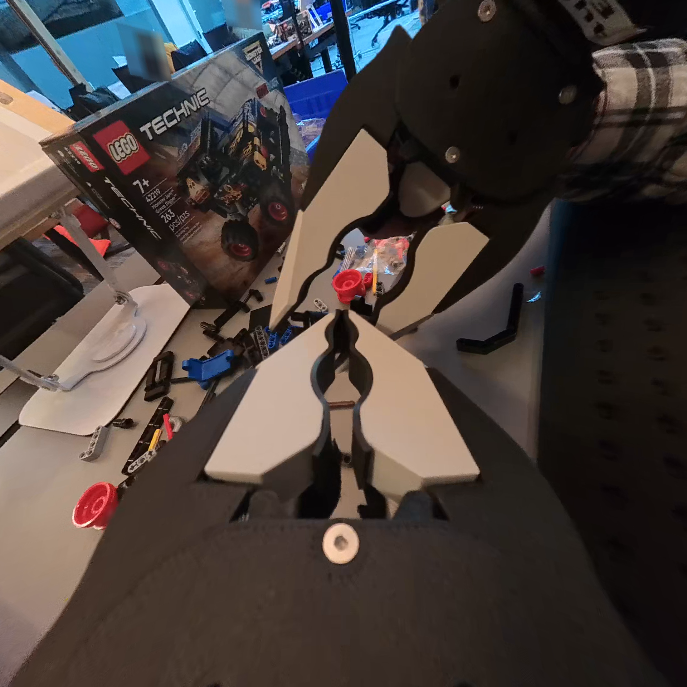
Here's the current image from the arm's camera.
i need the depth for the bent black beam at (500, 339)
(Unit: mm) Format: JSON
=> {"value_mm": 212}
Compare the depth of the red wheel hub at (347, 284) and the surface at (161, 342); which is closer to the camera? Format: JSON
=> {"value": "red wheel hub at (347, 284)"}
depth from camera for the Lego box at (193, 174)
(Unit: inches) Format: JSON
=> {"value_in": 11.2}
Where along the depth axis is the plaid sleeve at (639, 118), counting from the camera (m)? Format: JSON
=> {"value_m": 0.147}
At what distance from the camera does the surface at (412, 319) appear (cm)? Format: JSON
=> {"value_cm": 14.4}
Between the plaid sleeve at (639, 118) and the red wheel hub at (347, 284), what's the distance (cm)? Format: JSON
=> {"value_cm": 21.4}
